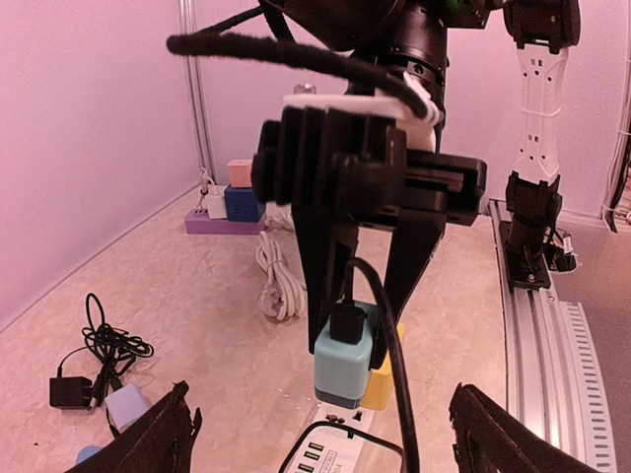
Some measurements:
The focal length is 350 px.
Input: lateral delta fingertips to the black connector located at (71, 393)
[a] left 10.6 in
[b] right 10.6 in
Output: a
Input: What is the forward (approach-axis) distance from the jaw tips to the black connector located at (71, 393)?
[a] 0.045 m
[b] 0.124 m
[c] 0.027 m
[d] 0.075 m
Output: b
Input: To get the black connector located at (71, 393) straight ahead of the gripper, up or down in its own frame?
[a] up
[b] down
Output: b
